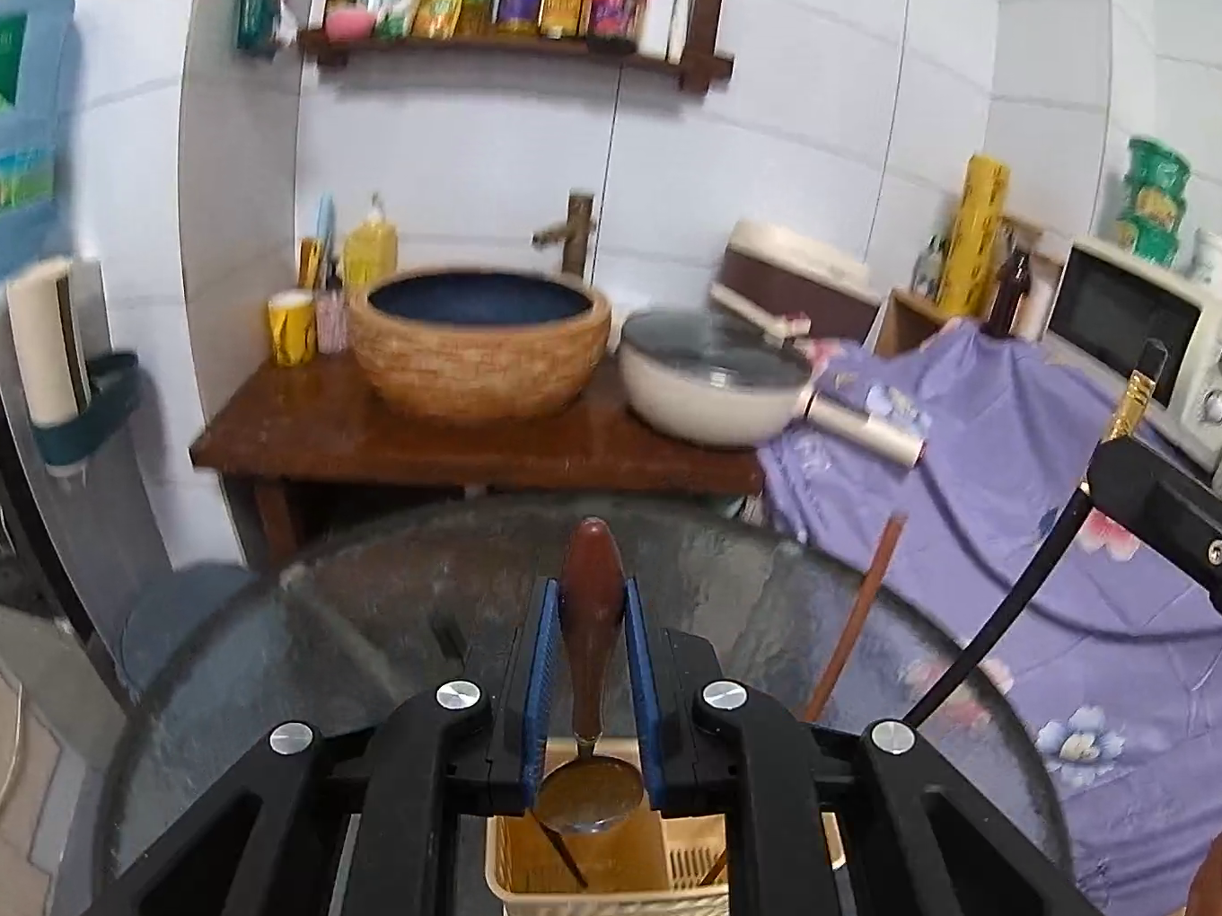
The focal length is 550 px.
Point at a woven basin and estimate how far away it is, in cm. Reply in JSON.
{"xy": [462, 345], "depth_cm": 62.5}
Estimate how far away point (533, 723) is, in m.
0.076
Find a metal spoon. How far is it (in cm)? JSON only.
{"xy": [593, 620], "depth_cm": 11.2}
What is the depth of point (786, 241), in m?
0.841
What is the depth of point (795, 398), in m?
0.709
